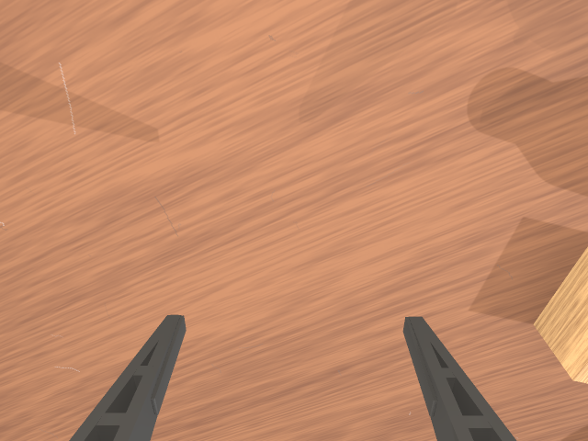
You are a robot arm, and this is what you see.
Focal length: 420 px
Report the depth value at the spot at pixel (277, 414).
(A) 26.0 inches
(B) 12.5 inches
(B)
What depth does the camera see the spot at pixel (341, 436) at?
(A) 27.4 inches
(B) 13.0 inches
(B)
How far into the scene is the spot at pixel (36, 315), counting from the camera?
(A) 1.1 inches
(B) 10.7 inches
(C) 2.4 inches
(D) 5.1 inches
(B)
